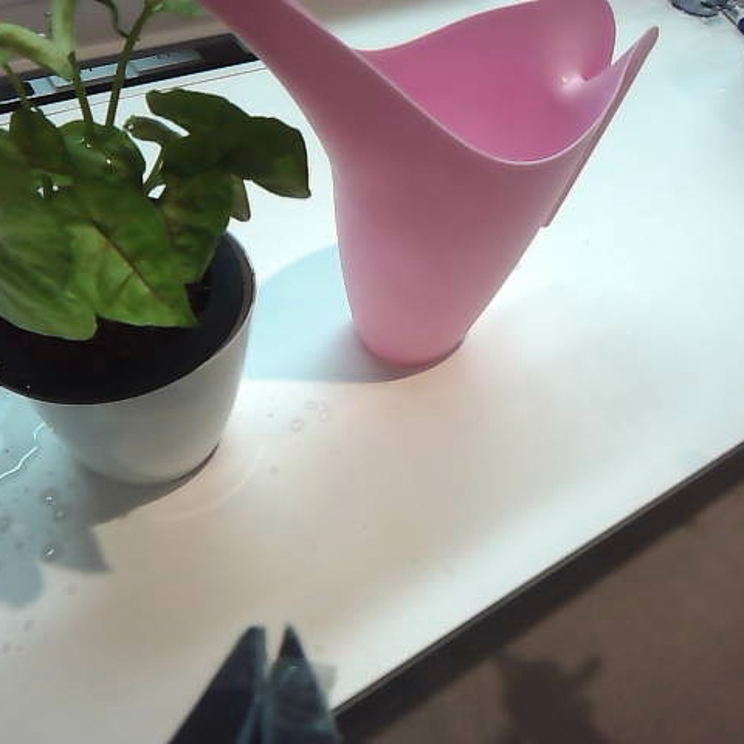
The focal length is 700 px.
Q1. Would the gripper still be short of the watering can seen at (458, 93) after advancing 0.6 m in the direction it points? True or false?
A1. false

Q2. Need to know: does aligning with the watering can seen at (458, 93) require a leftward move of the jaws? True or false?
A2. false

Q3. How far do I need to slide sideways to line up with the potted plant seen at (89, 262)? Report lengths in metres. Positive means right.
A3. -0.078

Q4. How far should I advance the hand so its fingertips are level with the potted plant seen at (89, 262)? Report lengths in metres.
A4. 0.163

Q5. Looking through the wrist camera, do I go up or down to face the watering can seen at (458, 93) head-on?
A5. up

